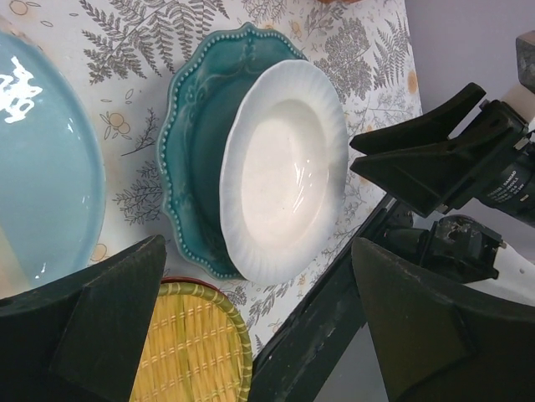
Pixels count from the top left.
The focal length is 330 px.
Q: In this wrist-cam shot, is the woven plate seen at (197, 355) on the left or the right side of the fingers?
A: From what I can see, left.
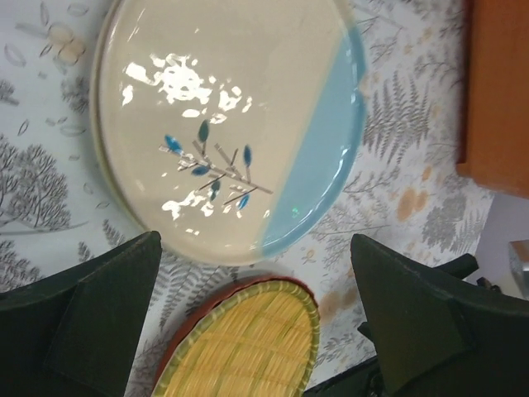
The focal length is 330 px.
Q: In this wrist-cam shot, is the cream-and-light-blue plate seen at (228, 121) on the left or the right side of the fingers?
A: From what I can see, left.
